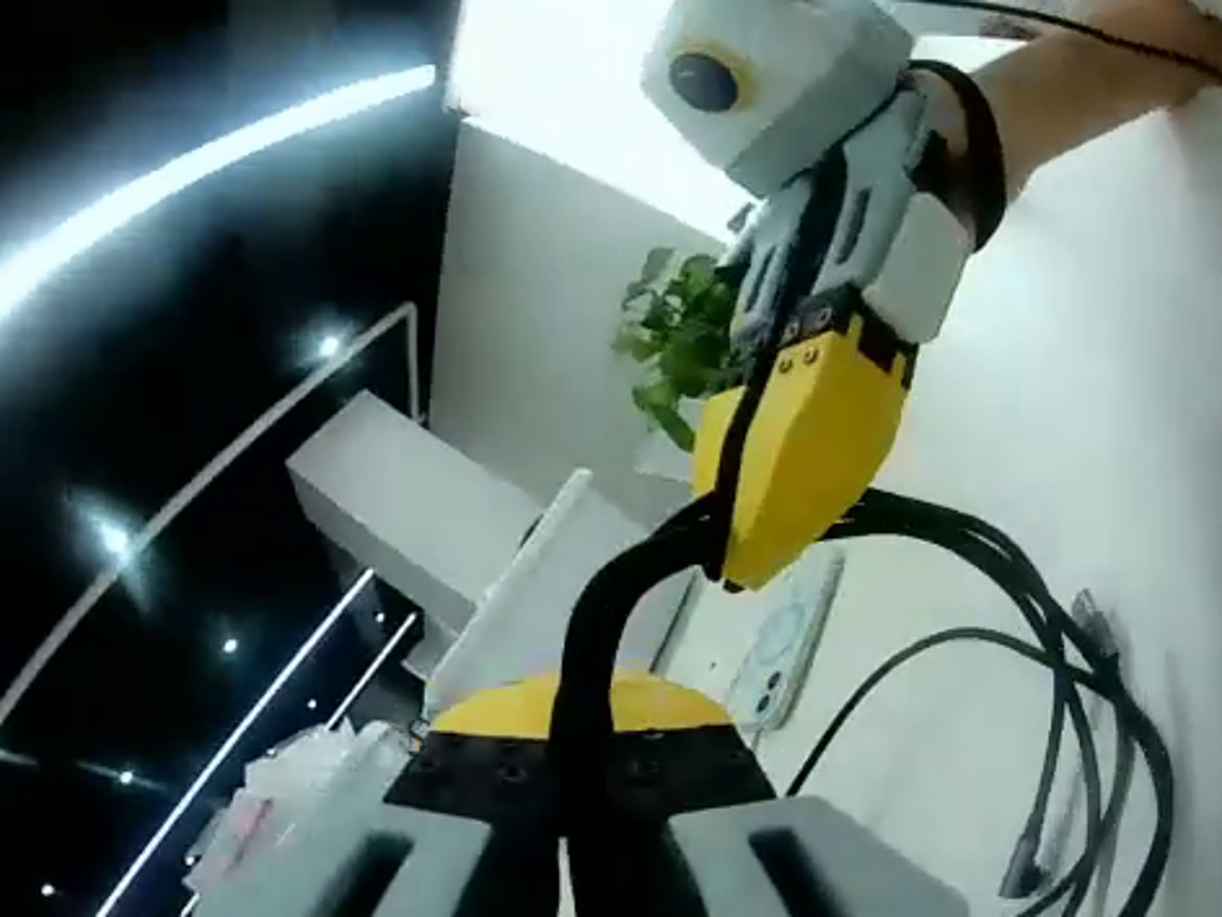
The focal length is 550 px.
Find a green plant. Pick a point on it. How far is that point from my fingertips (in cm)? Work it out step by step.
Where the fingertips would meet: pixel (573, 620), depth ~ 12.4 cm
Green plant: pixel (677, 306), depth ~ 92.0 cm
Ahead = object depth - fingertip depth = 92.0 - 12.4 = 79.6 cm
Right of the fingertips ~ 16.2 cm
Down from the fingertips ~ -22.7 cm
Straight-line distance = sqrt(ahead**2 + right**2 + down**2) = sqrt(79.6**2 + 16.2**2 + (-22.7)**2) = 84.3 cm
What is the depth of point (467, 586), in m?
2.744
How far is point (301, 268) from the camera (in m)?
2.584
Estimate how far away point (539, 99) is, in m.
2.479
